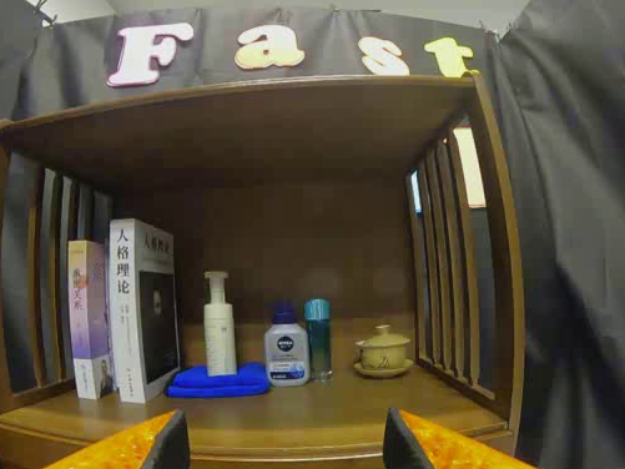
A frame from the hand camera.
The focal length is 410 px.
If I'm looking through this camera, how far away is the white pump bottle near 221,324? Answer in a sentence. That's 456 millimetres.
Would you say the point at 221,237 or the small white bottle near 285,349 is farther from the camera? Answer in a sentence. The point at 221,237 is deeper.
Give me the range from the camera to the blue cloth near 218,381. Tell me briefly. 417 millimetres or so.
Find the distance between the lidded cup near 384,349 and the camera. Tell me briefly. About 471 millimetres.
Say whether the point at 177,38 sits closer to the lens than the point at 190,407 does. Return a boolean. false
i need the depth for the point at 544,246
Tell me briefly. 1025 millimetres, roughly.
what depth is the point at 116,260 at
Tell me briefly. Roughly 374 millimetres from the viewpoint.
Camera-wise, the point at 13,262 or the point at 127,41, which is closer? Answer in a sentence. The point at 13,262 is the nearer one.
